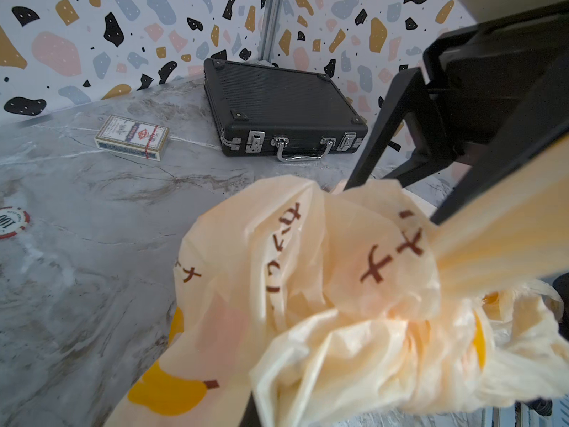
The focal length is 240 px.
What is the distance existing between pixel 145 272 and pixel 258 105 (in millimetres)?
307

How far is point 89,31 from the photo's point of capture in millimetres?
381

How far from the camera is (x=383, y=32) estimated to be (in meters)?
0.56

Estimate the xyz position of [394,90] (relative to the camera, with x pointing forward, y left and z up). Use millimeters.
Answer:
(139, -62, 65)

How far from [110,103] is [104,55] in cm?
7.3

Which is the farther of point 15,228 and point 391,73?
point 391,73

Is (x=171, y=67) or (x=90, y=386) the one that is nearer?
(x=90, y=386)

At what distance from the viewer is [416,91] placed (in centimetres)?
13.4

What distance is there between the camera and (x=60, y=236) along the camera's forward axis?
26.9 cm

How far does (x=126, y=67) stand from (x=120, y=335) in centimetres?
44.6

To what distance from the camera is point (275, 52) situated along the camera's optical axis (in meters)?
0.72

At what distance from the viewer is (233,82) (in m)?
0.45

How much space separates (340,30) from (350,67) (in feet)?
0.27

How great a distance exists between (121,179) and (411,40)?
0.63m

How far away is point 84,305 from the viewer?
237 millimetres

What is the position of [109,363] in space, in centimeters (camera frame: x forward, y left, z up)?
(21.6, 16.4, -13.2)

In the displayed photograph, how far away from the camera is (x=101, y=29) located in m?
0.39

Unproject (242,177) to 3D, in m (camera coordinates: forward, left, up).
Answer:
(0.402, 0.071, 0.055)

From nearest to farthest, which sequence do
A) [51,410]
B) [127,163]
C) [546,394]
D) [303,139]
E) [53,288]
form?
1. [546,394]
2. [51,410]
3. [53,288]
4. [127,163]
5. [303,139]

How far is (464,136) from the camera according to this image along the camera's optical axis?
143mm

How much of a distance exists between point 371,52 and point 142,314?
0.68 meters

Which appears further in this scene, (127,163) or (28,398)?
(127,163)

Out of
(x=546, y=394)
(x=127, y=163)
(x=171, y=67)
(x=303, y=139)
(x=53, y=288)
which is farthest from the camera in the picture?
(x=171, y=67)
